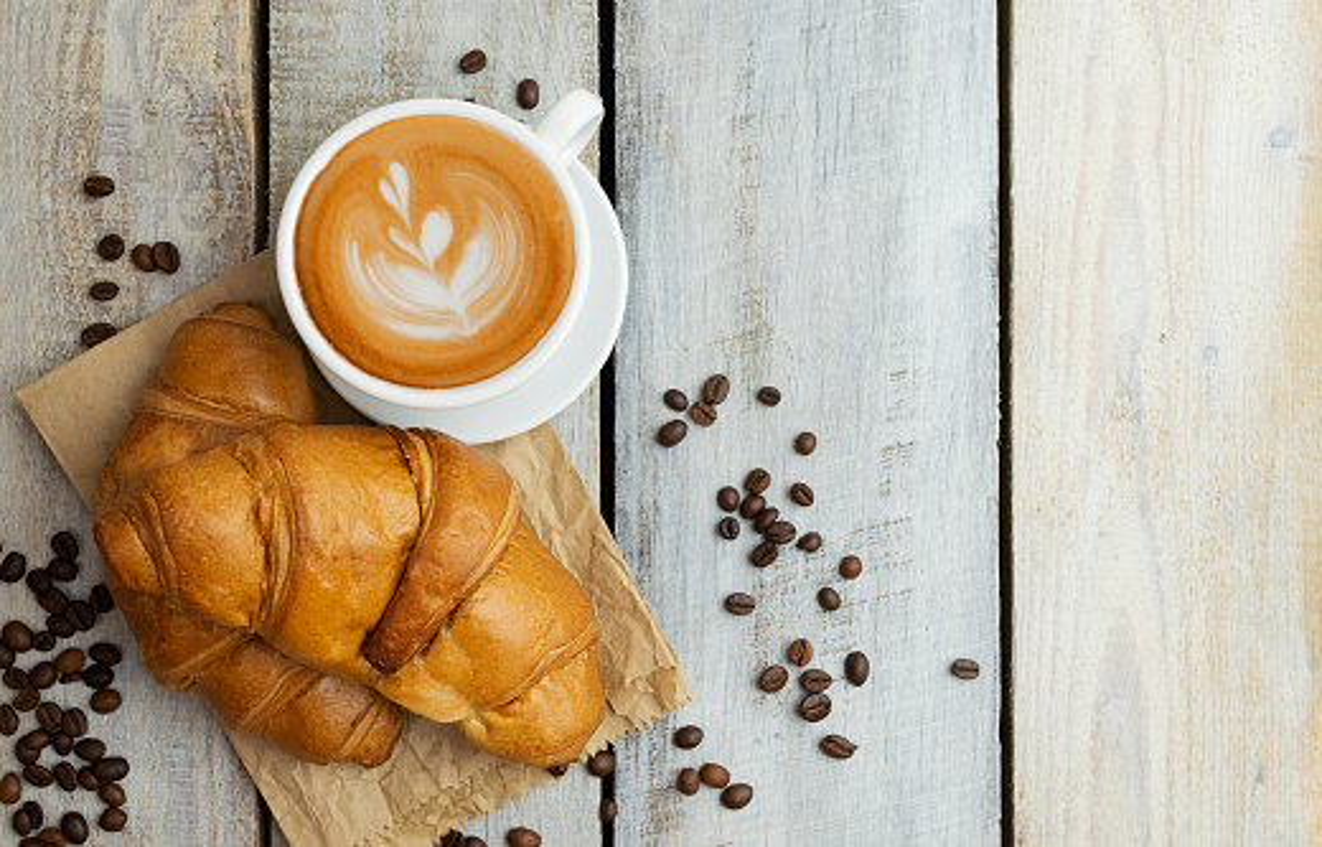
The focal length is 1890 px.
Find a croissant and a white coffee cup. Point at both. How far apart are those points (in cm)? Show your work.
Croissant: at (336, 565), depth ≈ 60.1 cm
White coffee cup: at (537, 143), depth ≈ 61.9 cm
Offset in the image plane ≈ 15.0 cm
Depth offset = 61.9 - 60.1 = 1.8 cm
Straight-line distance = √(offset in the image plane² + depth offset²) = √(15.0² + 1.8²) = 15.1 cm
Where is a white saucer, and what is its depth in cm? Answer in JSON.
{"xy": [558, 367], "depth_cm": 67.0}
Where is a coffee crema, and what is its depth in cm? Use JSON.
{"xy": [433, 250], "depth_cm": 61.9}
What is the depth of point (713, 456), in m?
0.715
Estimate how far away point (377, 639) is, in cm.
61.0
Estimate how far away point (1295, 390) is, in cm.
73.3
